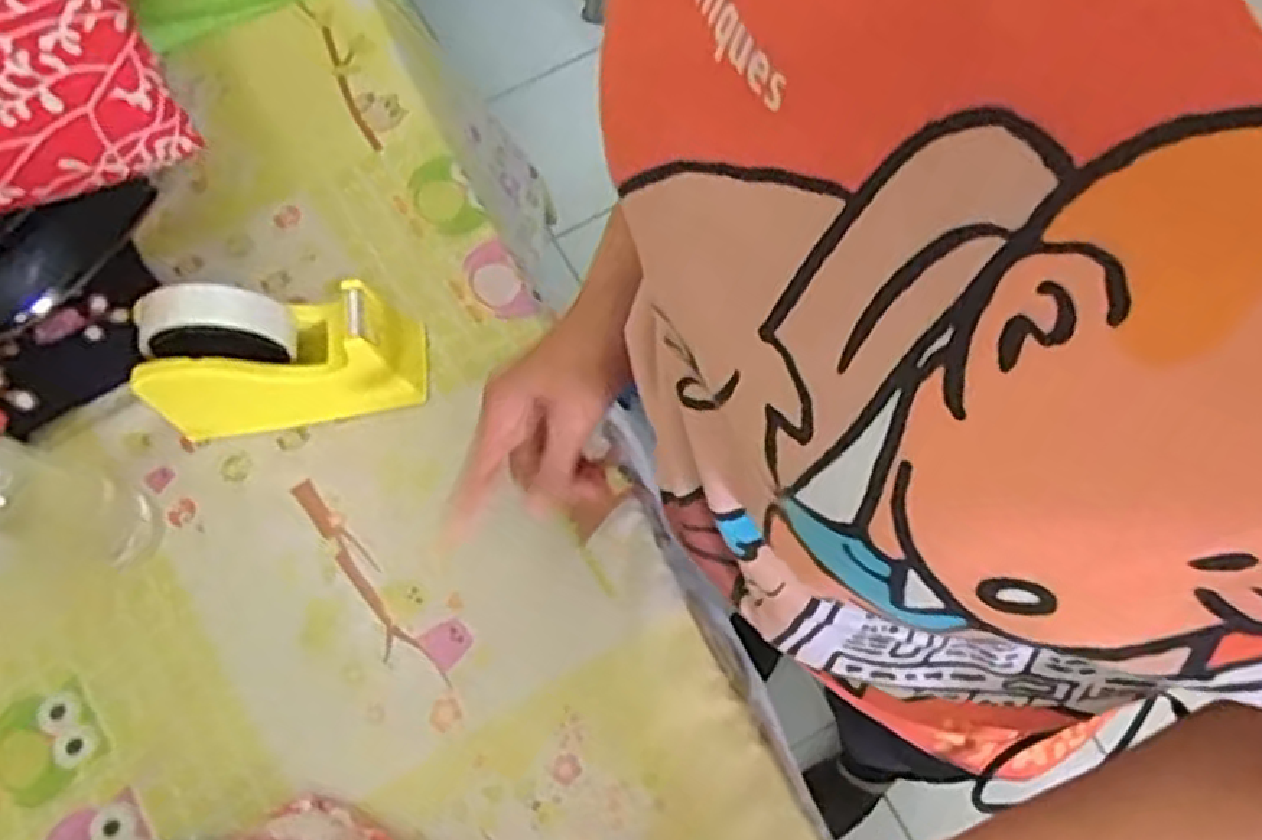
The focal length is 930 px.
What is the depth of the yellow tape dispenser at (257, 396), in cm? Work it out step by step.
Opposite edges: (129, 378), (429, 367)
Physical span ≈ 18.7 cm
Apparent span = √((429 − 129)² + (378 − 367)²) = 300 px
Distance = focal length × physical span ÷ apparent span = 930 × 18.7 ÷ 300 = 58.0 cm
